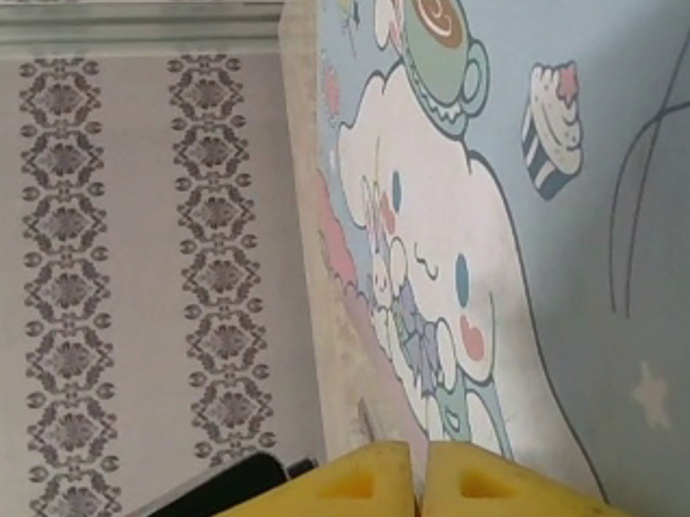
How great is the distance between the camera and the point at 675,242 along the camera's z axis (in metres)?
0.077

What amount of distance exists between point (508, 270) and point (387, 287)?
0.052 m

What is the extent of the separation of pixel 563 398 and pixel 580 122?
0.033 metres

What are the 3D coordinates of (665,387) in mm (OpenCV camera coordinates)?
(31, 12, 82)

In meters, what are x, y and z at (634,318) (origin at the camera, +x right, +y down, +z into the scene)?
(0.029, 0.006, 0.086)

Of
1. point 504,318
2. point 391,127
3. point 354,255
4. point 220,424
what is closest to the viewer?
point 504,318

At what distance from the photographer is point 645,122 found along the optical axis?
79 mm

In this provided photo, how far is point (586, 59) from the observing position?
0.088 meters

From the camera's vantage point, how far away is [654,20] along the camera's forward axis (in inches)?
3.02

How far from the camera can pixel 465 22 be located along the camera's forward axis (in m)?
0.116

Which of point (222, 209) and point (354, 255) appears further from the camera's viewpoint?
point (222, 209)

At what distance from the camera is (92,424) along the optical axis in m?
0.763

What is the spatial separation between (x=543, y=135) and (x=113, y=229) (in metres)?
0.733

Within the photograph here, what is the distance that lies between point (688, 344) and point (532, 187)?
0.032m

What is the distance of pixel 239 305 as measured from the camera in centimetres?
80.2

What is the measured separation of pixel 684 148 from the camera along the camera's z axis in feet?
0.245

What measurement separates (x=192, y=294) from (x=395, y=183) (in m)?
0.663

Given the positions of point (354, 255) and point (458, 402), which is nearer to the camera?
point (458, 402)

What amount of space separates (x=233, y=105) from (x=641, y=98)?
77.8cm

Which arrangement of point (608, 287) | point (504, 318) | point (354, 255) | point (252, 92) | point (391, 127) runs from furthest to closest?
point (252, 92), point (354, 255), point (391, 127), point (504, 318), point (608, 287)

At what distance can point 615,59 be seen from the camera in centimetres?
8.3

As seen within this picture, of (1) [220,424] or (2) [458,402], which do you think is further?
(1) [220,424]

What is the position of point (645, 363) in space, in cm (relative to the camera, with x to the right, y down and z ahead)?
(3.0, 1.0, 8.4)
